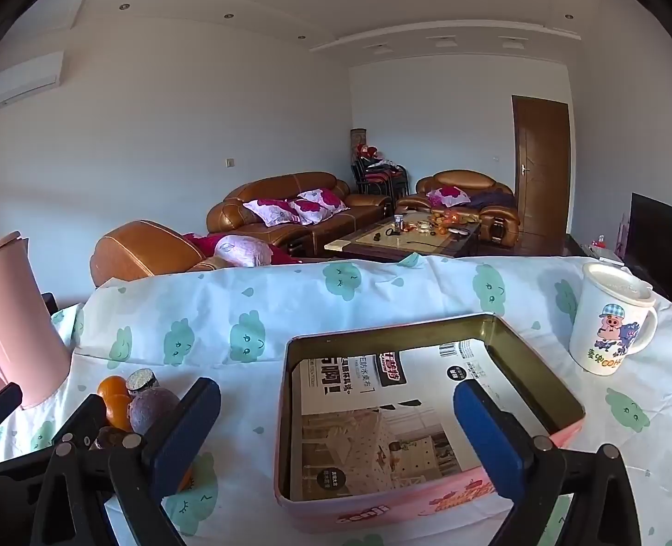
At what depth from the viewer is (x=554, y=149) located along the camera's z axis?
2.919m

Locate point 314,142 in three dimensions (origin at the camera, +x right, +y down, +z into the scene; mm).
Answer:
(-296, -1821, 3633)

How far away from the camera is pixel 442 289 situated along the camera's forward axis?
306 millimetres

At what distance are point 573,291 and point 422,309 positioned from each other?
23.1 centimetres

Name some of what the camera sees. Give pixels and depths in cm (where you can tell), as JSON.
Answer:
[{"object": "pink open tin", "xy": [425, 397], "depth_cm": 21.3}, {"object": "lid", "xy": [618, 282]}]

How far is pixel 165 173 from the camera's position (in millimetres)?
2049

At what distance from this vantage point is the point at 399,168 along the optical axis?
4049mm

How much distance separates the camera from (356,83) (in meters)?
4.031

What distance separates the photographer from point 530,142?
309.1 cm

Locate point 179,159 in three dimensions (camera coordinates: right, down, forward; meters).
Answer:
(-1.401, -1.062, 2.140)

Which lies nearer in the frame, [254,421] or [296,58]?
[254,421]

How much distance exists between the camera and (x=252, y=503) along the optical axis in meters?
0.132

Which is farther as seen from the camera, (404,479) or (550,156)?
(550,156)

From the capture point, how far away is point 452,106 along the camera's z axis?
3480mm

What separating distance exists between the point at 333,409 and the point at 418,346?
0.331 feet

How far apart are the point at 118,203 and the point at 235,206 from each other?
108.5cm

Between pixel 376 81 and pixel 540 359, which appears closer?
pixel 540 359

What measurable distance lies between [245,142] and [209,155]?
0.499 meters
